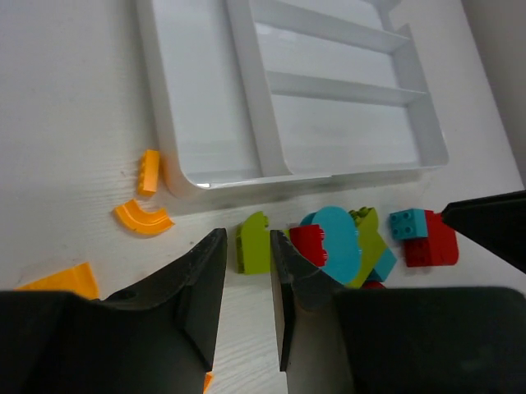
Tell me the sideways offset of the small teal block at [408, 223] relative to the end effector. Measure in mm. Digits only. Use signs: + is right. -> +167
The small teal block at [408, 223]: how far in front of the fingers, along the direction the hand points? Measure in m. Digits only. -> 0.124
